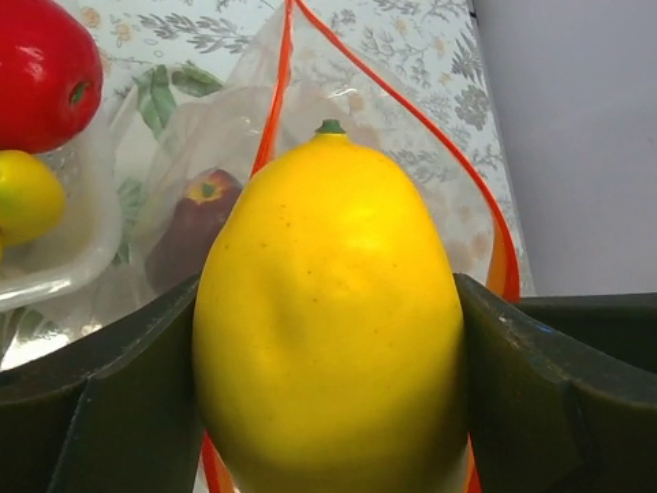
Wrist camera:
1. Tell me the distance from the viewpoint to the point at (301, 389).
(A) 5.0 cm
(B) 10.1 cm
B
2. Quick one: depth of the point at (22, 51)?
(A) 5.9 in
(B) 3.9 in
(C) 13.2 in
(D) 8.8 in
D
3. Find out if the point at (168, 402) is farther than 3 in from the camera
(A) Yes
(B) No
A
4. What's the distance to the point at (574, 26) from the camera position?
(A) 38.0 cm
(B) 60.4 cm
B
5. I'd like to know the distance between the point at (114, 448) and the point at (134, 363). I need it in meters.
0.013 m
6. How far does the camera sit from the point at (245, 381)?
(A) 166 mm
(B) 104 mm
B
